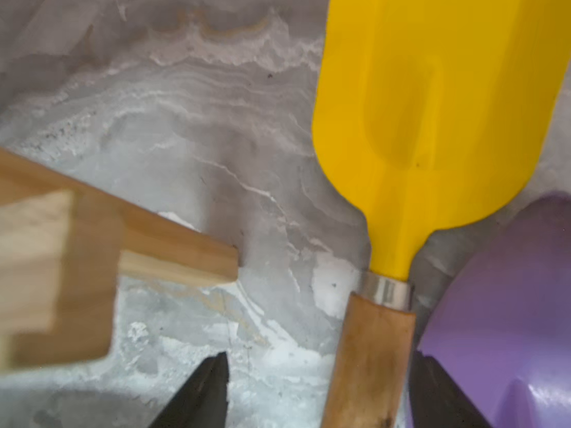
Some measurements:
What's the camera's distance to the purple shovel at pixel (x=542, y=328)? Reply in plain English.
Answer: The purple shovel at pixel (x=542, y=328) has a depth from the camera of 9.8 cm.
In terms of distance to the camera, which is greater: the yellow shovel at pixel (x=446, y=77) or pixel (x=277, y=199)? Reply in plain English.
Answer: Measured from the camera, the farther of the yellow shovel at pixel (x=446, y=77) and pixel (x=277, y=199) is pixel (x=277, y=199).
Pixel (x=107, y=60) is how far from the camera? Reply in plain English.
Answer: The camera sees pixel (x=107, y=60) at a depth of 14.3 cm.
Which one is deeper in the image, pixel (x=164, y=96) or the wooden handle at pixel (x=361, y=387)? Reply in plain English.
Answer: Checking the wooden handle at pixel (x=361, y=387) against pixel (x=164, y=96), the farther from the camera turns out to be pixel (x=164, y=96).
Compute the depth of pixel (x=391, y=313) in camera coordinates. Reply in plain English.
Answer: Along the camera's viewing axis, pixel (x=391, y=313) is 10.3 cm out.
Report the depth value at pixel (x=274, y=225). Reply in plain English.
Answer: The distance between the lens and pixel (x=274, y=225) is 13.0 cm.
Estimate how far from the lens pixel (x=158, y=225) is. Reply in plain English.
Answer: The distance from the camera to pixel (x=158, y=225) comes out to 9.6 cm.
